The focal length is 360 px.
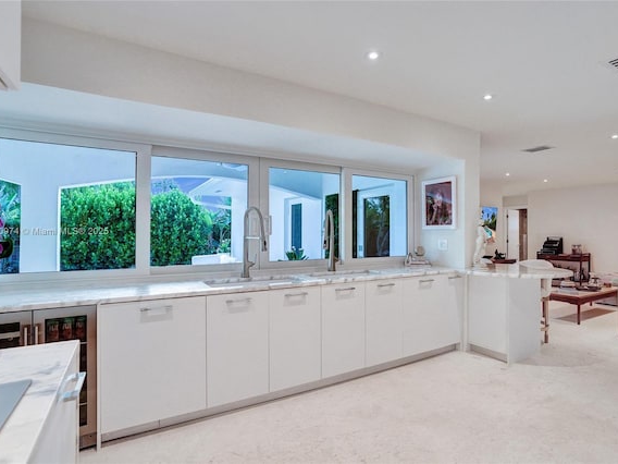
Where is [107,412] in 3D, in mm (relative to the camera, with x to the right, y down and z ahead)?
(-1155, 1032, 2077)

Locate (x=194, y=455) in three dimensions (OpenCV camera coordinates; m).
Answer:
(-0.63, 1.24, 2.00)

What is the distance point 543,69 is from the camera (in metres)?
2.47

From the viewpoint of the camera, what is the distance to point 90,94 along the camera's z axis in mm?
2013

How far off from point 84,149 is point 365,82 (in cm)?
209

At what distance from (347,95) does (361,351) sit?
213 centimetres

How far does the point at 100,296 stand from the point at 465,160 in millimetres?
3470

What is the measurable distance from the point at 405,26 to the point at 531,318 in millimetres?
3051

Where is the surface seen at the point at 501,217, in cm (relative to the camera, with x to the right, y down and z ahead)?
(494, -38, 904)

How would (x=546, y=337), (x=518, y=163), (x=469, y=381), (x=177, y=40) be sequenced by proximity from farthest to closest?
(x=518, y=163), (x=546, y=337), (x=469, y=381), (x=177, y=40)

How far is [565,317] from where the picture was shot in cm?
513

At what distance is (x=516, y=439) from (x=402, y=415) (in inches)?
26.6

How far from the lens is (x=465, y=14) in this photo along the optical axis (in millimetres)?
1857

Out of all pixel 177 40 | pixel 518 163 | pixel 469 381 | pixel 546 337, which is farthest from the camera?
pixel 518 163

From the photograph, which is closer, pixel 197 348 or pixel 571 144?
pixel 197 348

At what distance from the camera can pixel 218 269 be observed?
9.92 feet

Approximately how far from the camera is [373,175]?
3.99 metres

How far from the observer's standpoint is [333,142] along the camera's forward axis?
3.01 metres

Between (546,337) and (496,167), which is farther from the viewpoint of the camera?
(496,167)

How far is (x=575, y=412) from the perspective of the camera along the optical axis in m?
2.41

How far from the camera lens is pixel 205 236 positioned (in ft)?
9.98

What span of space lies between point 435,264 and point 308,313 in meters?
1.98
